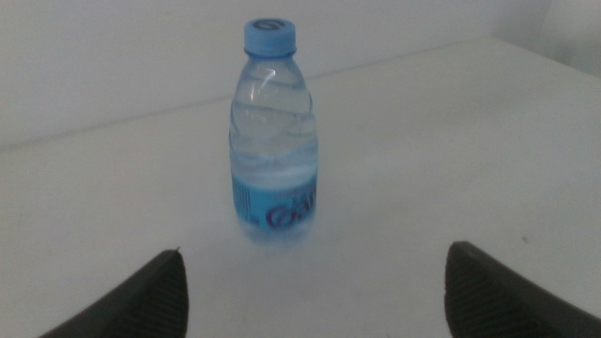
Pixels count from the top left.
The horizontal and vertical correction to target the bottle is 2 centimetres left and 0 centimetres up.
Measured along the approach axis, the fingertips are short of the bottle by 17 centimetres.
